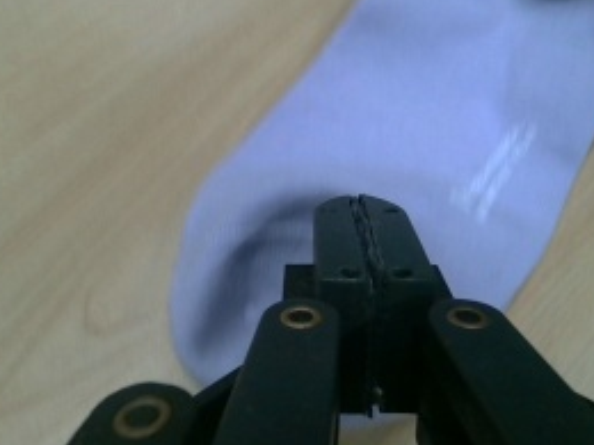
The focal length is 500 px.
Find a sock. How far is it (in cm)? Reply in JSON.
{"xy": [435, 142], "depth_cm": 14.0}
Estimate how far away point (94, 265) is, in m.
0.132
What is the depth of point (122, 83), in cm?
15.7
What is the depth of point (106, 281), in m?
0.131
